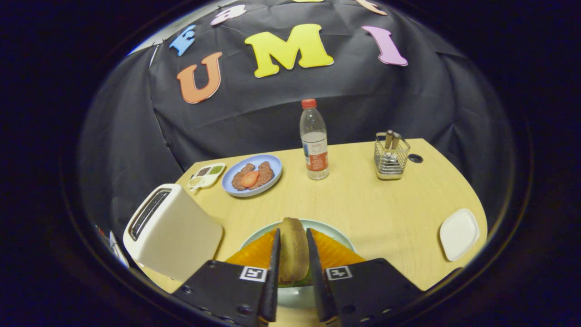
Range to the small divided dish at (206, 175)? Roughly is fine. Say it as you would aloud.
fifty-three centimetres
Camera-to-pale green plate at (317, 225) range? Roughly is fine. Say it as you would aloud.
twenty-five centimetres
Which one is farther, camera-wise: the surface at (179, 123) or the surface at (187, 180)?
the surface at (179, 123)
